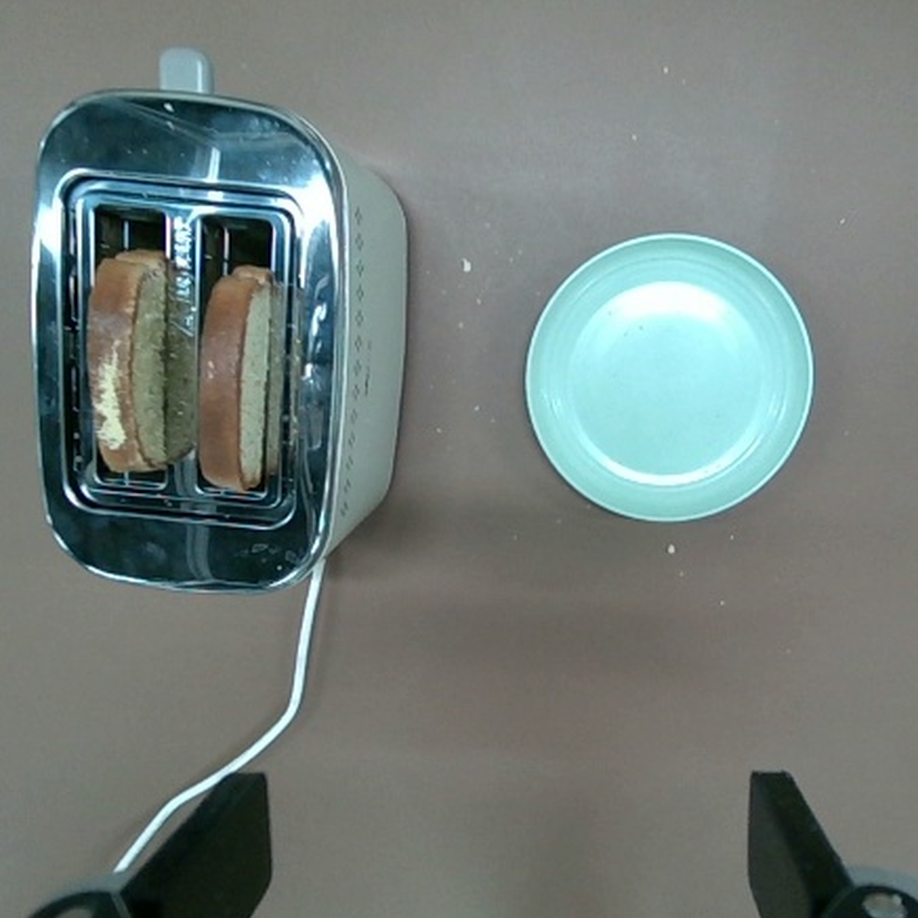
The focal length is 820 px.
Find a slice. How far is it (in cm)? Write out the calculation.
Pixel: (236, 326)
Endpoints: (228, 487), (241, 267)
Apparent size = √((241 - 228)² + (487 - 267)²) = 220 px
Real size ≈ 10.4 cm
Distance from the camera = focal length × real size / apparent size = 820 × 10.4 / 220 = 38.8 cm
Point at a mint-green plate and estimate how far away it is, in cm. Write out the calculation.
Pixel: (671, 358)
Endpoints: (669, 234), (669, 519)
Apparent size = 519 - 234 = 285 px
Real size ≈ 19.8 cm
Distance from the camera = focal length × real size / apparent size = 820 × 19.8 / 285 = 57.0 cm
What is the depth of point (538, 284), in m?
0.573
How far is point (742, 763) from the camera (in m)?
0.644
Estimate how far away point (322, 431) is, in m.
0.417
